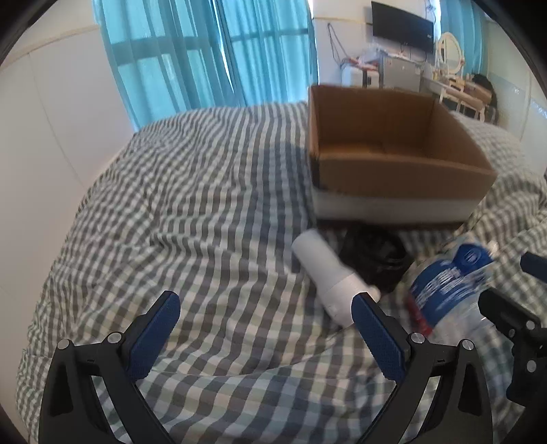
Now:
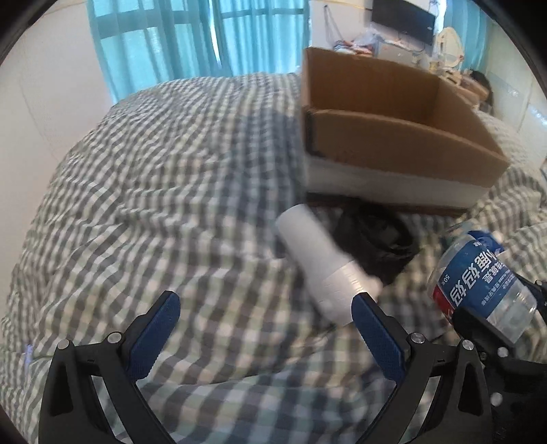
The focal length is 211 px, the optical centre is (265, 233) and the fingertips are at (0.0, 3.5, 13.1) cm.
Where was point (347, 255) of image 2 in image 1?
[350, 268]
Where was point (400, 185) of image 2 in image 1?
[396, 208]
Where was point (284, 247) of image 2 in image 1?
[299, 264]
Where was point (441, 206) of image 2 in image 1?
[437, 221]
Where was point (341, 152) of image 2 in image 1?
[343, 186]
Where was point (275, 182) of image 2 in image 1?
[290, 210]
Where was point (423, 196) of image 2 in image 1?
[418, 215]
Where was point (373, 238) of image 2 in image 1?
[372, 254]
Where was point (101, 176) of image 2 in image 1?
[135, 202]
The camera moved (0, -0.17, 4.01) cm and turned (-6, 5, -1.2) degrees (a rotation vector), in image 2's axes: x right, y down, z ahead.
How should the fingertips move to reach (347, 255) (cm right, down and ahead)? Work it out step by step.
Match in image 1: (350, 268)
Lens distortion: too large to triangulate
Depth by eye: about 15.0 cm
Right of the camera: about 6.2 cm
Down from the camera: about 1.6 cm
Offset = (right, down, depth) - fingertips = (6.2, 1.6, 15.0) - (0.0, 3.5, 13.1) = (6.2, -1.9, 1.9) cm
Is that point where the fingertips would close? no
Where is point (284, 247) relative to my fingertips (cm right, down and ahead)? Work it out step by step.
Match in image 1: (299, 264)
Lens distortion: small
With the camera's turn undone = (299, 264) rotated by (6, -5, 1.2) degrees = (280, 242)
Parallax in y = 242 - 247 = -5 px, too small to triangulate
Depth by eye: about 18.0 cm
Right of the camera = (x - centre x) * depth / focal length = (284 - 265) * 18.0 / 211 = 1.6 cm
Down from the camera = (y - centre y) * depth / focal length = (247 - 233) * 18.0 / 211 = 1.2 cm
Offset = (right, down, depth) - fingertips = (1.6, 1.2, 18.0) - (0.0, 3.5, 13.1) = (1.6, -2.3, 4.9) cm
Is that point where the fingertips would close? no
